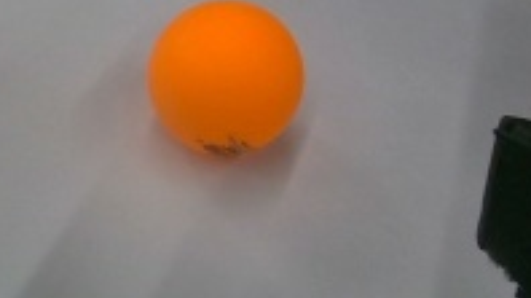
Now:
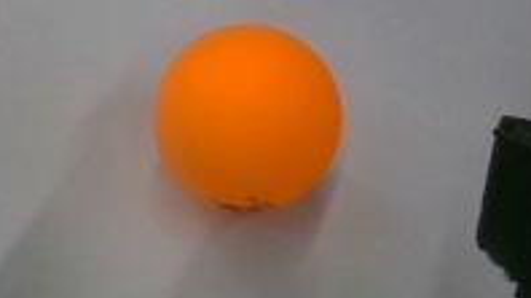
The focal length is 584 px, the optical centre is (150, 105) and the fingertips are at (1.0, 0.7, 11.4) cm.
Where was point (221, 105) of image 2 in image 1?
[204, 60]
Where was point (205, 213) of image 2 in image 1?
[194, 164]
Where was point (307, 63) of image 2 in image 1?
[275, 29]
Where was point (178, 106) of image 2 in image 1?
[170, 63]
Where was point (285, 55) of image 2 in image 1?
[259, 25]
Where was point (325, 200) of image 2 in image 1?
[295, 153]
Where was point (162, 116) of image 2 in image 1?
[156, 79]
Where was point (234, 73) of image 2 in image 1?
[216, 36]
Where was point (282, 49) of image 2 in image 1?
[257, 20]
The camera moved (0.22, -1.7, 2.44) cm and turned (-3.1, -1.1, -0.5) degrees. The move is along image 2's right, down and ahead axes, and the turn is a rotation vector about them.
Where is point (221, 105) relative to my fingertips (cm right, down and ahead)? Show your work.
In image 1: (204, 60)
Lens distortion: small
Corrected for the turn = (204, 60) rotated by (3.1, 1.1, 0.5) degrees = (216, 28)
Shift in y = 28 − 105 = -77 px
Pixels from centre = 28 − 105 = -77 px
Depth = (focal length × move down − pixels from centre × move ahead) / shift = (584 × (-1.7) − (-77) × 2.44) / (-77) = (-992.8 − (-187.88)) / (-77) = -804.92 / (-77) = 10.5 cm
Right of the camera = (x − centre x) × depth / focal length = (221 − 150) × 10.5 / 584 = 1.3 cm
Down from the camera = (y − centre y) × depth / focal length = (105 − 105) × 10.5 / 584 = 0.0 cm
Offset = (right, down, depth) − fingertips = (1.3, 0.0, 10.5) − (1.0, 0.7, 11.4) = (0.3, -0.7, -0.9) cm
Between the fingers? yes
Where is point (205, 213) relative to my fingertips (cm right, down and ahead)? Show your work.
In image 1: (194, 164)
Lens distortion: small
Corrected for the turn = (194, 164) rotated by (3.1, 1.1, 0.5) degrees = (205, 133)
Shift in y = 133 − 213 = -80 px
Pixels from centre = 133 − 105 = 28 px
Depth = (focal length × move down − pixels from centre × move ahead) / shift = (584 × (-1.7) − 28 × 2.44) / (-80) = (-992.8 − 68.32) / (-80) = -1061.12 / (-80) = 13.3 cm
Right of the camera = (x − centre x) × depth / focal length = (205 − 150) × 13.3 / 584 = 1.3 cm
Down from the camera = (y − centre y) × depth / focal length = (213 − 105) × 13.3 / 584 = 2.5 cm
Offset = (right, down, depth) − fingertips = (1.3, 2.5, 13.3) − (1.0, 0.7, 11.4) = (0.3, 1.8, 1.9) cm
Between the fingers? no
